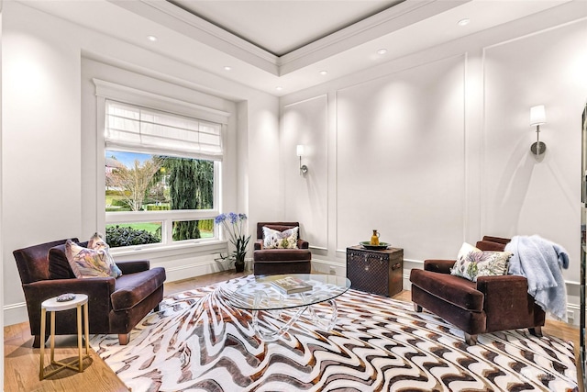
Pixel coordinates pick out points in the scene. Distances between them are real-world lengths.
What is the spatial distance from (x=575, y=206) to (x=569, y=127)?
752 mm

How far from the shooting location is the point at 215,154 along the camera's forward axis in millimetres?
5273

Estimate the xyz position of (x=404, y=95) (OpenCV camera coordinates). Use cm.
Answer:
(145, -131, 422)

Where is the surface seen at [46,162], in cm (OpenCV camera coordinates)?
(-252, -34, 331)

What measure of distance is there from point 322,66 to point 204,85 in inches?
68.3

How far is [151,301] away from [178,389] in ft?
3.96

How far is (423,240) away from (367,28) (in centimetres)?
264

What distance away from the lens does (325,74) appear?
189 inches

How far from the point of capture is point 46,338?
271 cm

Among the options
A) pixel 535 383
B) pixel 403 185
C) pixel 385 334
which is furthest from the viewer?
pixel 403 185

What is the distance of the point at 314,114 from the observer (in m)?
5.23

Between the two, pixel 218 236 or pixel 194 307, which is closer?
pixel 194 307

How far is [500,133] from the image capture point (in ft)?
11.4

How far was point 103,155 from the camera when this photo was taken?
3994mm

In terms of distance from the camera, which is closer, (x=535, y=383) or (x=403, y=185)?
(x=535, y=383)

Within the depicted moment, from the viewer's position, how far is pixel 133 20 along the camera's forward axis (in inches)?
134

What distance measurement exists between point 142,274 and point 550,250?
144 inches

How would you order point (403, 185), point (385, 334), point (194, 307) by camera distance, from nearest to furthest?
point (385, 334) < point (194, 307) < point (403, 185)

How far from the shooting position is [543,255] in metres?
2.73

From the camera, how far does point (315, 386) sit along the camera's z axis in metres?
2.09

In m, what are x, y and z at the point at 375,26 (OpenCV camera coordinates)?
(0.95, -1.96, 3.75)

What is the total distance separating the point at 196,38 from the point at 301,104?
2.07m

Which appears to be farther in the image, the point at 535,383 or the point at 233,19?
the point at 233,19
